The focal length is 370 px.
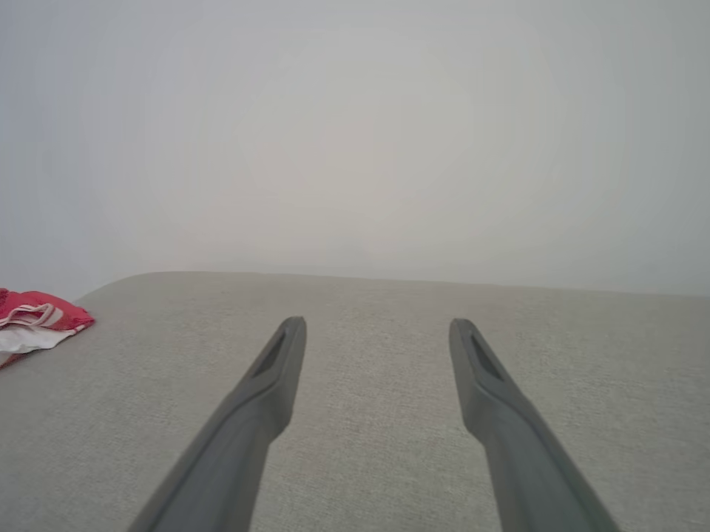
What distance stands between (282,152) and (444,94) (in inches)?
10.52

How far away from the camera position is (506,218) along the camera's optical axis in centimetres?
52.8

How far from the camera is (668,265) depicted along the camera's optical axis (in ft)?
1.569

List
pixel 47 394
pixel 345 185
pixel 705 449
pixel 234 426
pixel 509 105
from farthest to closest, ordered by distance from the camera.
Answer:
pixel 345 185, pixel 509 105, pixel 47 394, pixel 705 449, pixel 234 426

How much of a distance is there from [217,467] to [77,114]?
84.7cm

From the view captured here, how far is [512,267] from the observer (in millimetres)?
555

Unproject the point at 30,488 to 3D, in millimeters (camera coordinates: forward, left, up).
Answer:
(274, 245, -168)

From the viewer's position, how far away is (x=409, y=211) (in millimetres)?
573

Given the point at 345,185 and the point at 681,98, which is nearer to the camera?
the point at 681,98

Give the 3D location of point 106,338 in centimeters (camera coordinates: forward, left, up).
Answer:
(44.8, 29.8, -8.7)

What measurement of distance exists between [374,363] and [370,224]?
32.4cm

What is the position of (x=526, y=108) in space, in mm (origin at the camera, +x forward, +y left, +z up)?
(456, -221, 203)

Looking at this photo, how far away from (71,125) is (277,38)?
464 mm

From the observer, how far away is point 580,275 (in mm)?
525

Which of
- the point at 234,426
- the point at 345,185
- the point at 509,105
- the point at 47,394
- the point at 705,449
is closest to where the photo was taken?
the point at 234,426

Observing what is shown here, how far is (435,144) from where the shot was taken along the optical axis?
51.5 centimetres

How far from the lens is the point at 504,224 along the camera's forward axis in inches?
20.96

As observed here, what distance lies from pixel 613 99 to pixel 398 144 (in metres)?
0.275

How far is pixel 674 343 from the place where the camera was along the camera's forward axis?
0.953 ft

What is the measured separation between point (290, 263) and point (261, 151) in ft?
0.655

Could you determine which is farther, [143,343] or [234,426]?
[143,343]

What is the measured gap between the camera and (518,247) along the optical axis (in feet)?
1.768

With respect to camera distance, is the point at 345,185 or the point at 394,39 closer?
the point at 394,39
